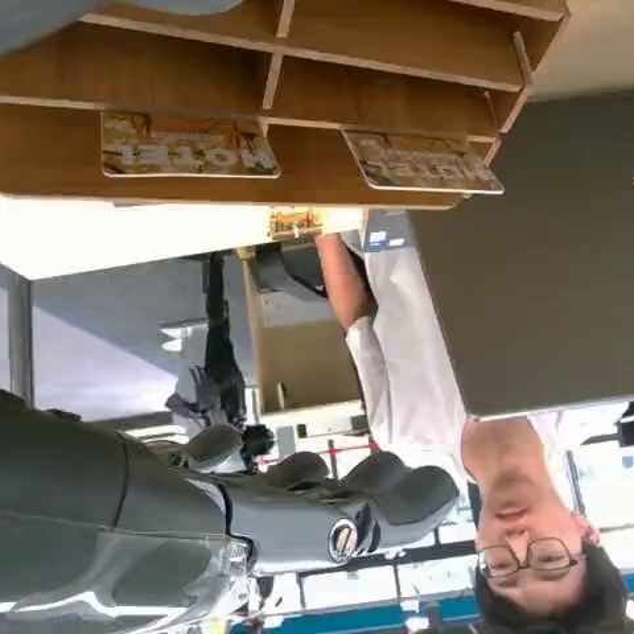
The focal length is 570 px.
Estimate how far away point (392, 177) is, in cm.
20.3
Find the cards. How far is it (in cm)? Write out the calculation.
Position in the image: (189, 143)
Opposite edges: (100, 143), (269, 145)
Apparent size = sqrt((269 - 100)**2 + (145 - 143)**2) = 169 px
True size ~ 5.6 cm
Depth = focal length * true size / apparent size = 570 * 5.6 / 169 = 18.9 cm
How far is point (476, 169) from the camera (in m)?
0.218
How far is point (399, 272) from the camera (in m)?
1.041
